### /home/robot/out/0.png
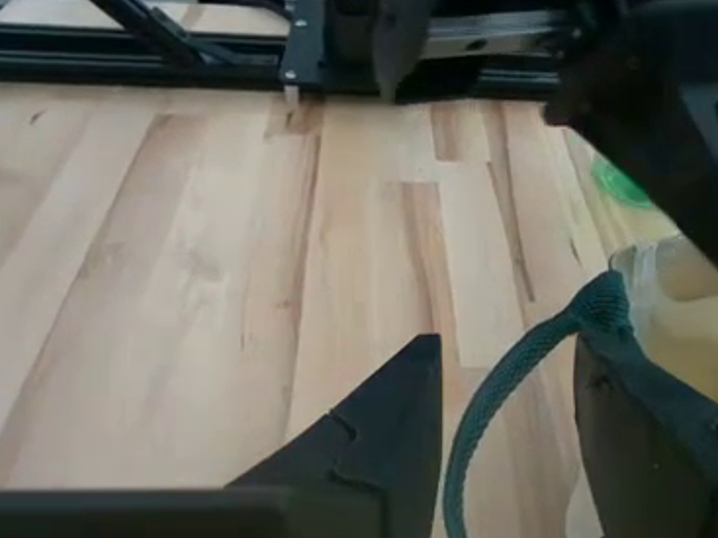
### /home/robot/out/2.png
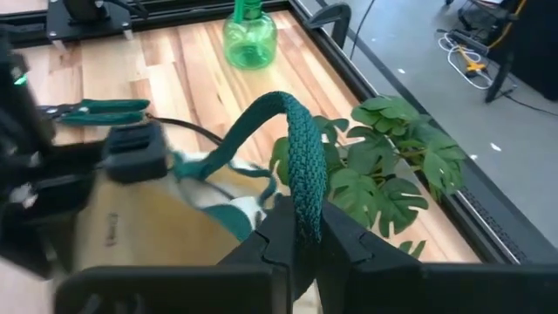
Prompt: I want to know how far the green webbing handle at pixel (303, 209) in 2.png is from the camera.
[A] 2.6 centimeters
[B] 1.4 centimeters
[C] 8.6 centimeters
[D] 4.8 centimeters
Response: C

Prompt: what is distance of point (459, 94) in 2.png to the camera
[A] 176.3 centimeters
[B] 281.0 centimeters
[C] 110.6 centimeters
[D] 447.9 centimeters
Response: A

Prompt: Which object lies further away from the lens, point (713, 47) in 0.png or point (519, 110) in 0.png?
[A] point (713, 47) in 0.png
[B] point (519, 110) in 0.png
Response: B

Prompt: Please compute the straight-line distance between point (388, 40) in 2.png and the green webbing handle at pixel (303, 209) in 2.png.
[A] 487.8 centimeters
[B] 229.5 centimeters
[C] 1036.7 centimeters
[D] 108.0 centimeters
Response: B

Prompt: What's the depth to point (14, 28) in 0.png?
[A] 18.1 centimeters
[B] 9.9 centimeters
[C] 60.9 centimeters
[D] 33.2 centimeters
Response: C

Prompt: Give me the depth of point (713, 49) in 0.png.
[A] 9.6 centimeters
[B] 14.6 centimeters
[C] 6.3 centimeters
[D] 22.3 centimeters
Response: B

